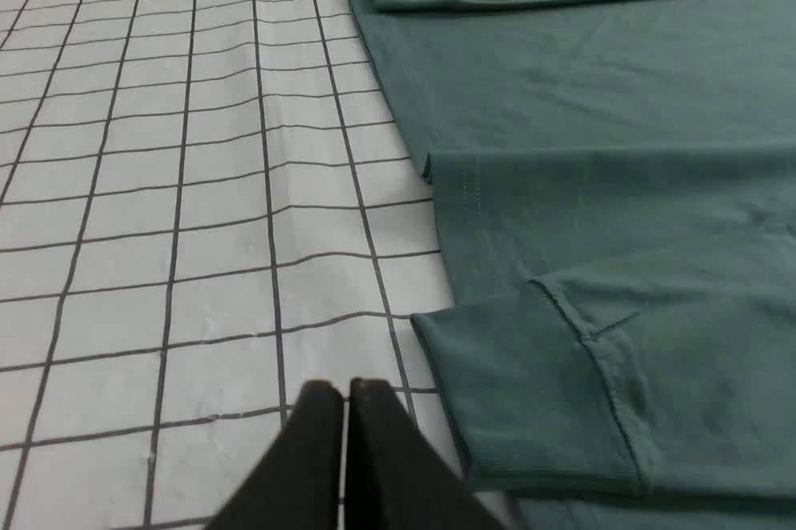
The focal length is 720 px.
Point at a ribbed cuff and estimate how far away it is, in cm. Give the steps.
Location: (542, 442)
Edge pixels: (453, 430), (602, 378)
Size in the image = sqrt((602 - 453)^2 + (430 - 378)^2) = 158 px
Physical size ≈ 5.9 cm
Depth = focal length * physical size / size in the image = 720 * 5.9 / 158 = 26.9 cm
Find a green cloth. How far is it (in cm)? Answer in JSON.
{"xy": [610, 83], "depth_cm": 43.6}
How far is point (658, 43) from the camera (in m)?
0.467
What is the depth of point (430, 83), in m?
0.455
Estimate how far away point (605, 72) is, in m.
0.446
